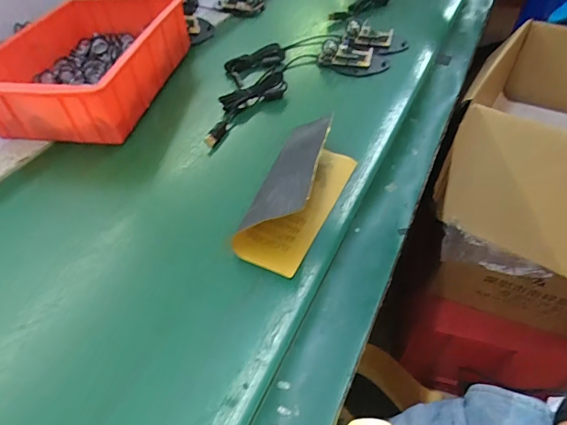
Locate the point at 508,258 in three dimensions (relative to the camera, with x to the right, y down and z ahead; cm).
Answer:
(31.5, 6.5, 55.1)

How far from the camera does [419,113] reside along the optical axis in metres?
0.501

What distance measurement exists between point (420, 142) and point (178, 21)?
42.0 cm

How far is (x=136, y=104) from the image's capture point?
521 mm

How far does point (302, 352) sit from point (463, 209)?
426 millimetres

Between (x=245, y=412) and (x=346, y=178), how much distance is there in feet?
0.893

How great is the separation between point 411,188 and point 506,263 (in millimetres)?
243

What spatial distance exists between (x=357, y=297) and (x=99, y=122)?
0.361 metres

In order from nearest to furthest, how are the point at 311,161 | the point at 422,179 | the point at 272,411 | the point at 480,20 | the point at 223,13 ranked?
the point at 272,411 → the point at 311,161 → the point at 422,179 → the point at 480,20 → the point at 223,13

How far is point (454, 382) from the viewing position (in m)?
0.912

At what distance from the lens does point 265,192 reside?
37.5cm

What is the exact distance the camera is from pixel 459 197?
60.7cm

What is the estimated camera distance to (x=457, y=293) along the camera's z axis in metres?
0.774

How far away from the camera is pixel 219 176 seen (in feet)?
1.921

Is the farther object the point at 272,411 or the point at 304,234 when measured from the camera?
the point at 304,234

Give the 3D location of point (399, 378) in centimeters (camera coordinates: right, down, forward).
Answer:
(28.3, 40.5, 96.2)

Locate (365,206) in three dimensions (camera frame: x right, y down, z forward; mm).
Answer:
(84, -6, 405)

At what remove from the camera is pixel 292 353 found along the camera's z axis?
0.307 meters

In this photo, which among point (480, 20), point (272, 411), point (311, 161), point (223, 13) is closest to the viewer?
point (272, 411)

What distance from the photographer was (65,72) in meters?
0.592

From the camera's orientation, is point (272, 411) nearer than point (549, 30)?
Yes

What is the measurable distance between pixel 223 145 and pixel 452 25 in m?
0.423

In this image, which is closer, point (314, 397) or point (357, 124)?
point (314, 397)
